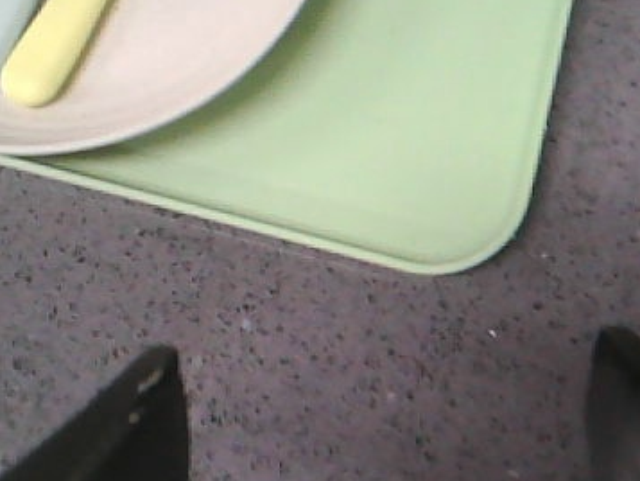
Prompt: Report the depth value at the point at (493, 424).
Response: 291 millimetres

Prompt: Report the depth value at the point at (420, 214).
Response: 307 millimetres

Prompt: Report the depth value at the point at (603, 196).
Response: 305 millimetres

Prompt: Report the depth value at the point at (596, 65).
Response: 317 millimetres

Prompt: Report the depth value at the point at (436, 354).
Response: 298 millimetres

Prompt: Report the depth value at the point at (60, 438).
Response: 93 millimetres

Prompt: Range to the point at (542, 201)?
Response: 307 millimetres

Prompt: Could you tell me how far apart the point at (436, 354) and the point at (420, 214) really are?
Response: 48 millimetres

